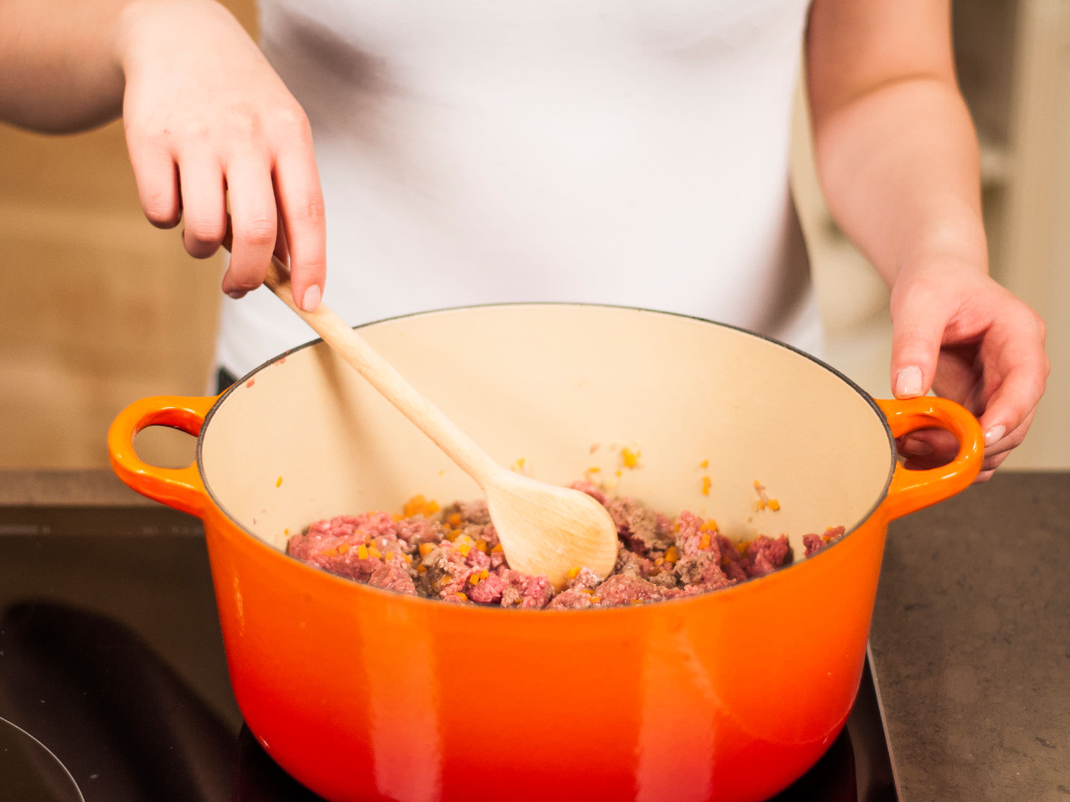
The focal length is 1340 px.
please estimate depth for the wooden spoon From the lens, the wooden spoon is about 55.5 centimeters away.
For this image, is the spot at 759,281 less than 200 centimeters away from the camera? yes
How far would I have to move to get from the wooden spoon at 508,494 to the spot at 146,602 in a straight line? The segment joining the wooden spoon at 508,494 and the spot at 146,602 has a length of 15.4 centimeters.
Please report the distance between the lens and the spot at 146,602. The estimated depth of the spot at 146,602 from the camera is 54.7 centimeters.
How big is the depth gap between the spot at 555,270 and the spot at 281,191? The spot at 555,270 is farther from the camera than the spot at 281,191 by 21.9 centimeters.
